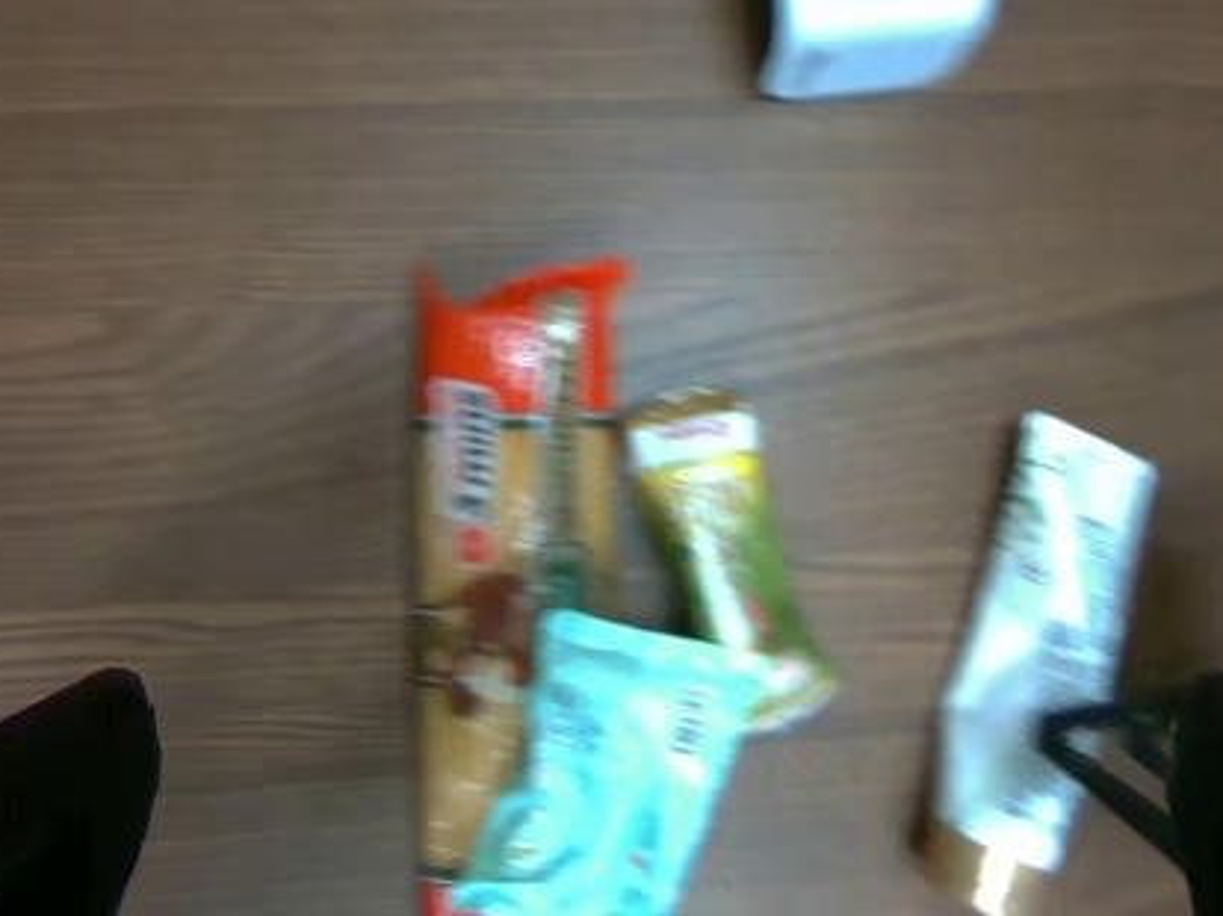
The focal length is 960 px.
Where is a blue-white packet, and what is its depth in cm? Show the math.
Position in the image: (645, 695)
Edges: (528, 760), (710, 818)
Size in the image = √((710 - 528)² + (818 - 760)²) = 191 px
Physical size ≈ 7.2 cm
Distance = focal length · physical size / size in the image = 960 · 7.2 / 191 = 36.2 cm
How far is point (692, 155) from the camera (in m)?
0.441
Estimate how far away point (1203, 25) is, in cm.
47.9
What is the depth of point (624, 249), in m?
0.435
